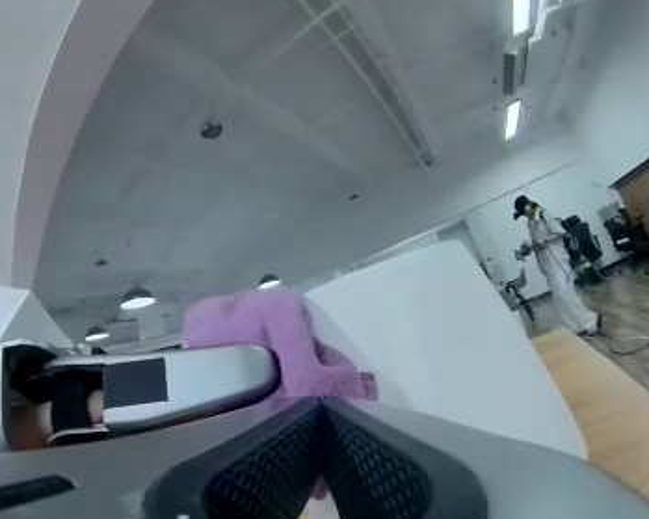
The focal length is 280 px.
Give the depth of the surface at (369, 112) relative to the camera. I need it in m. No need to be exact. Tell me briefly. The camera sees the surface at (369, 112) at a depth of 3.9 m.
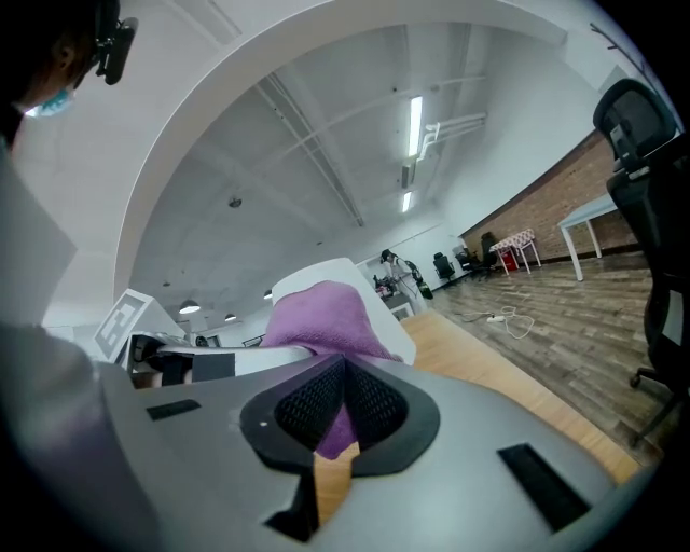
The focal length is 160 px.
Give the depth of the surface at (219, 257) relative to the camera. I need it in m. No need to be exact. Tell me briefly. The camera sees the surface at (219, 257) at a depth of 4.4 m.
